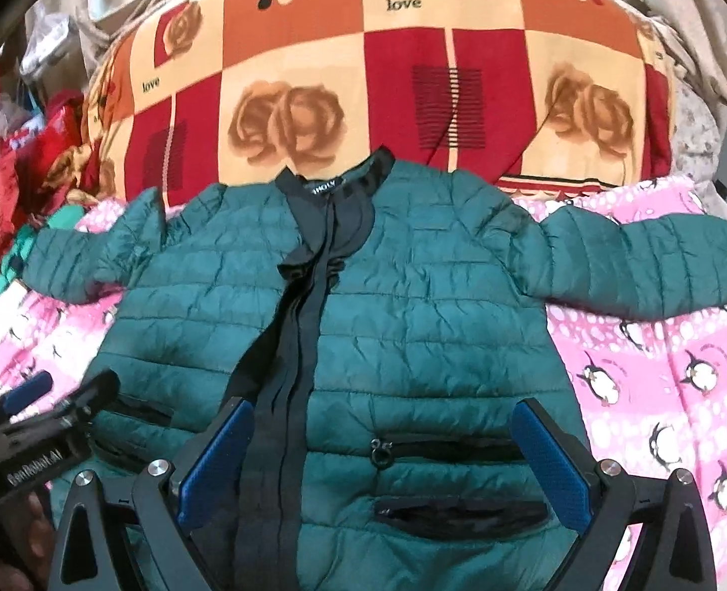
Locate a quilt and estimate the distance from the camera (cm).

(375, 83), 39.1 cm

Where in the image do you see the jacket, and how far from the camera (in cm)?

(424, 309), 25.8 cm

